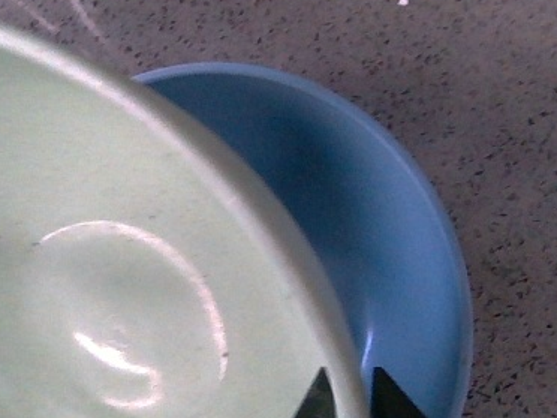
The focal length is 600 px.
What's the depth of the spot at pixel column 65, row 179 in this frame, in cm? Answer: About 12.7 centimeters.
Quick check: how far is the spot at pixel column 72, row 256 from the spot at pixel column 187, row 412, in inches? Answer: About 1.8 inches.
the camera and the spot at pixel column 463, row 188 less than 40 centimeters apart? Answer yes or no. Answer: Yes.
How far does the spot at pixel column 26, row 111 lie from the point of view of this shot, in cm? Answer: About 11.4 centimeters.
